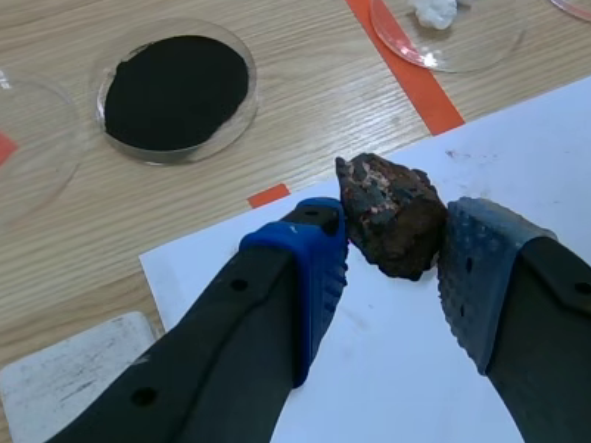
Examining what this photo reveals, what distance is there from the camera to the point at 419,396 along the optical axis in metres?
0.24

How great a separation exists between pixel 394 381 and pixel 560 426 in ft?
0.49

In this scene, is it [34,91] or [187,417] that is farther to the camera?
[34,91]

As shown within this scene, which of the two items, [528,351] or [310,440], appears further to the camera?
[310,440]

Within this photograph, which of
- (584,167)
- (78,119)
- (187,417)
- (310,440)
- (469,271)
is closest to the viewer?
(187,417)

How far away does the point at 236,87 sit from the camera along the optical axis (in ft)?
1.03

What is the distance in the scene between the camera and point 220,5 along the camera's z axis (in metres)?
0.35

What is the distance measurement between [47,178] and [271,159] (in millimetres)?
111

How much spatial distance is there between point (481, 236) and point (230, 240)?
0.555 ft

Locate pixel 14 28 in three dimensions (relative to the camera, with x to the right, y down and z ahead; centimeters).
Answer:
(-16.1, -11.1, 34.7)

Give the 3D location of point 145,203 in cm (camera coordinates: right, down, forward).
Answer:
(-7.2, -0.8, 28.9)

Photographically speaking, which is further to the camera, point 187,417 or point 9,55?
point 9,55

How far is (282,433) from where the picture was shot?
236 mm

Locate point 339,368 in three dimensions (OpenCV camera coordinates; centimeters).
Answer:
(1.9, 6.3, 24.7)

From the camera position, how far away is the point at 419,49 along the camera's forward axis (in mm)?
327

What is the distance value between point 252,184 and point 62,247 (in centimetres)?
9.4

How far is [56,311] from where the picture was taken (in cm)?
26.6

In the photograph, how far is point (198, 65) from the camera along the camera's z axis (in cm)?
32.4

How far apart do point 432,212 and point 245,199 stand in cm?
15.5

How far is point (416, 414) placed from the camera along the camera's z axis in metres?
0.24

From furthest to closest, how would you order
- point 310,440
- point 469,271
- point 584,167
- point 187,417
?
point 584,167
point 310,440
point 469,271
point 187,417

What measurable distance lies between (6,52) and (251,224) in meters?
0.18

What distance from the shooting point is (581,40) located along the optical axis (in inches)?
12.84
